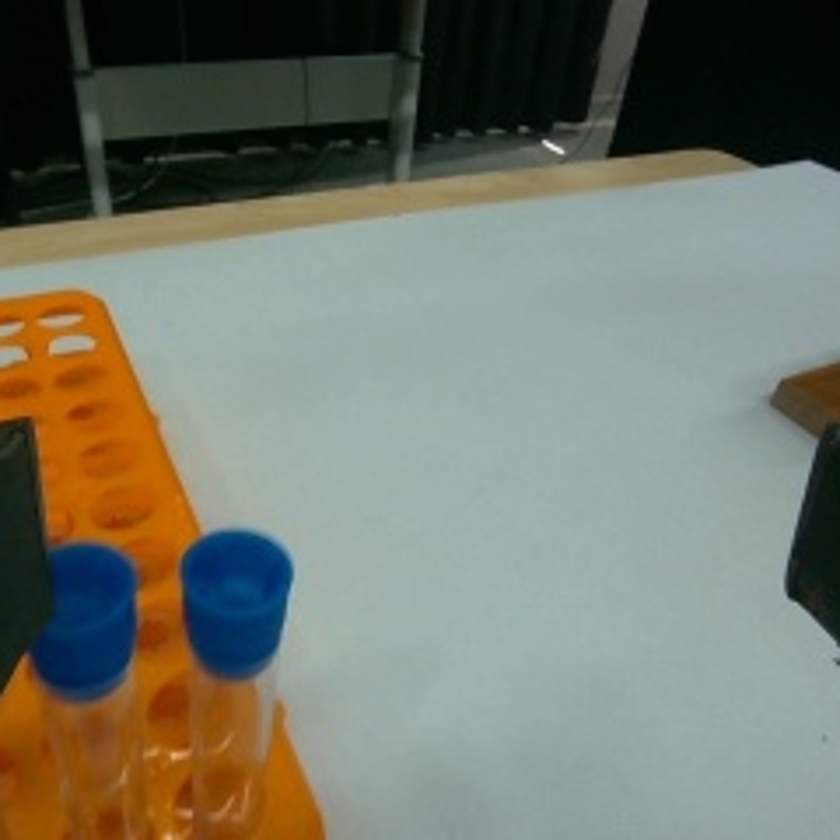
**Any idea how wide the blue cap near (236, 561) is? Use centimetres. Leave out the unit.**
1.4

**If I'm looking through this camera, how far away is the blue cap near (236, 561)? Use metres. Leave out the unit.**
0.111

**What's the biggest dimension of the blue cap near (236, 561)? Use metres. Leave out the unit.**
0.022

